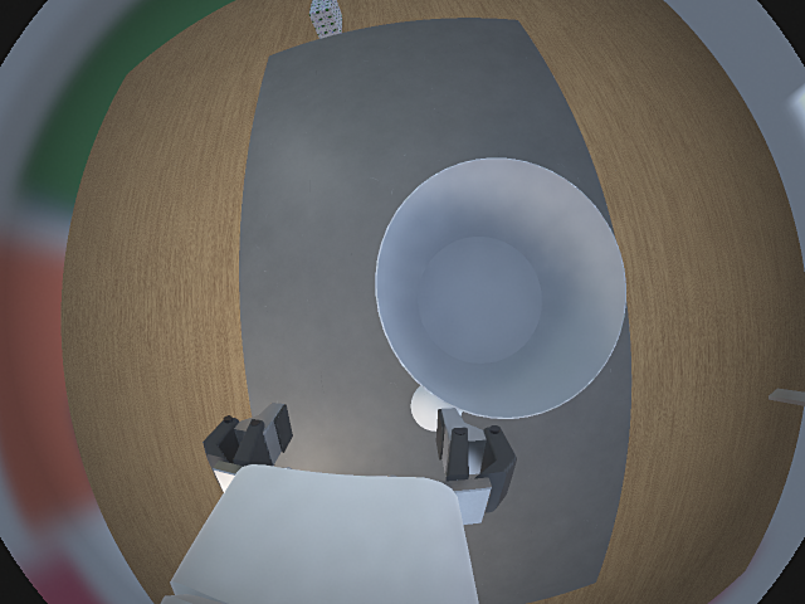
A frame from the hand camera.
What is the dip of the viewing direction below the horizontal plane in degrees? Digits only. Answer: 82
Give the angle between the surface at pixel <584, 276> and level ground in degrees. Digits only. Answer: 84
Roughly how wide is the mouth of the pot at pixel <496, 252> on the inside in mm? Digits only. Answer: 226
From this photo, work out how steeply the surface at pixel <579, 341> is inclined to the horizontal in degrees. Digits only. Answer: 84
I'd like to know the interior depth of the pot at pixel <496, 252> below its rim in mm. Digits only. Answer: 166
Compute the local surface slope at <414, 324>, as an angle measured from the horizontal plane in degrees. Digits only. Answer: 75
